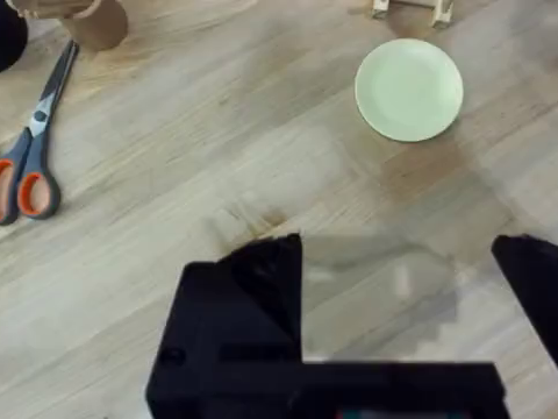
Query: Guess how far the point at (495, 108) is from the lens. Spell it out.
Result: Forty-four centimetres.
Query: Guess how far the point at (462, 142) is from the lens. Spell it out.
Result: Forty-four centimetres.
Query: Guess how far the point at (295, 228) is from the lens. Spell it out.
Result: Forty-four centimetres.
Query: Guess how far the point at (14, 143) is from the lens. Spell it out.
Result: Forty-seven centimetres.
Query: Guess how far the point at (221, 185) is from the lens. Spell it out.
Result: Forty-five centimetres.
